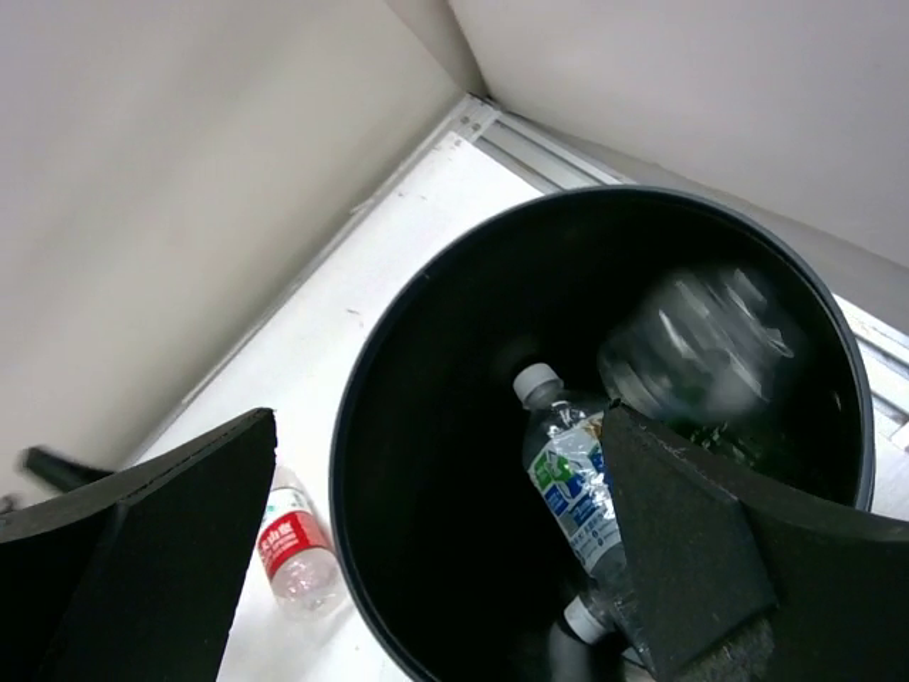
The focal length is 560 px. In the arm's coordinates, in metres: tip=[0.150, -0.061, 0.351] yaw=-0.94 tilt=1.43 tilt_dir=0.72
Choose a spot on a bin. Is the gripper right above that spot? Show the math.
Bin: pixel (426, 426)
Going straight down, the gripper lands at: (697, 572)
Offset right in the image ≈ -0.099 m
Offset up in the image ≈ 0.066 m
Image right, in the arm's axes = (cos(yaw), sin(yaw)) = (cos(-0.94), sin(-0.94)) = (0.590, -0.808)
Image up, in the arm's axes = (-sin(yaw), cos(yaw)) = (0.808, 0.590)
Move = offset right × image right + offset up × image up = -0.099 × (0.590, -0.808) + 0.066 × (0.808, 0.590) = (-0.005, 0.119) m
New position = tip + move = (0.150, -0.061) + (-0.005, 0.119) = (0.145, 0.058) m
Length of the move = √((-0.005)² + 0.119²) = 0.119 m
Lined up (within 0.02 m)? 0.119 ≥ 0.02, so no
